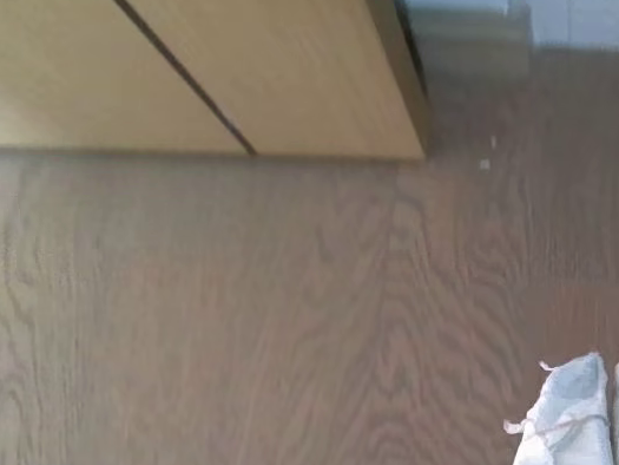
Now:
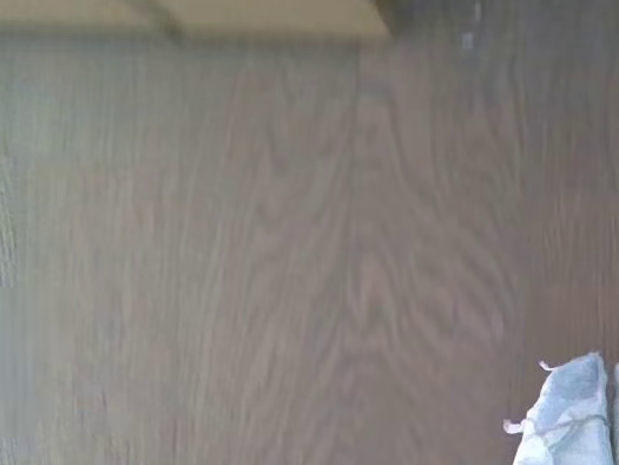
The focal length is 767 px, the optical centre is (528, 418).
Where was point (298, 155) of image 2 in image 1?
[342, 250]
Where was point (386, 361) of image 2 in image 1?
[408, 421]
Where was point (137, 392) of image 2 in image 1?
[185, 448]
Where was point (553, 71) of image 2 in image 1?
[555, 186]
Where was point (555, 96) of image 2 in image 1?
[557, 204]
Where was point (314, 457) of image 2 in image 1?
out of view
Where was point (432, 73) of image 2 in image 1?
[455, 187]
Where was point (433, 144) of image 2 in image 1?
[454, 242]
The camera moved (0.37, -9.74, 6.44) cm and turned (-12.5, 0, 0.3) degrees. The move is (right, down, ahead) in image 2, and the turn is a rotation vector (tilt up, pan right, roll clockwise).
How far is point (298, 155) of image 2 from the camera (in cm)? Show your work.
Match in image 1: (342, 250)
Lens distortion: small
With the camera's turn undone = (342, 250) rotated by (12.5, 0, -0.3) degrees = (326, 64)
Disparity in y = 64 - 155 = -91 px
Pixels from centre = 64 - 418 = -354 px
Depth = (focal length · move down - pixels from centre · move ahead) / disparity = (767 · (-9.74) - (-354) · 6.44) / (-91) = (-7470.58 - (-2279.76)) / (-91) = -5190.82 / (-91) = 57.0 cm
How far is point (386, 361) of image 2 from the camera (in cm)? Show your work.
Match in image 1: (408, 421)
Lens distortion: small
With the camera's turn undone = (408, 421) rotated by (12.5, 0, -0.3) degrees = (405, 252)
Disparity in y = 252 - 361 = -109 px
Pixels from centre = 252 - 418 = -166 px
Depth = (focal length · move down - pixels from centre · move ahead) / disparity = (767 · (-9.74) - (-166) · 6.44) / (-109) = (-7470.58 - (-1069.04)) / (-109) = -6401.54 / (-109) = 58.7 cm
